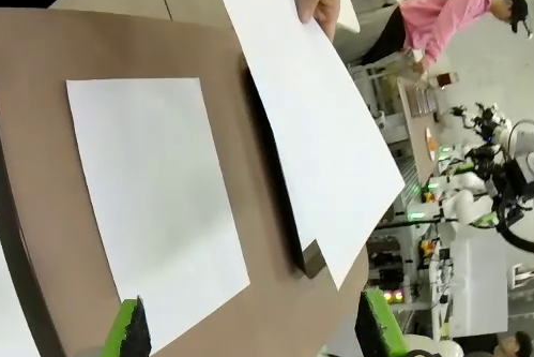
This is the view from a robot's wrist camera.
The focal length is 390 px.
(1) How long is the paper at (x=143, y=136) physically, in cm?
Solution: Somewhere around 29.5 cm.
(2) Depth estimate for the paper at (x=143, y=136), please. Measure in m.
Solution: 0.427 m.
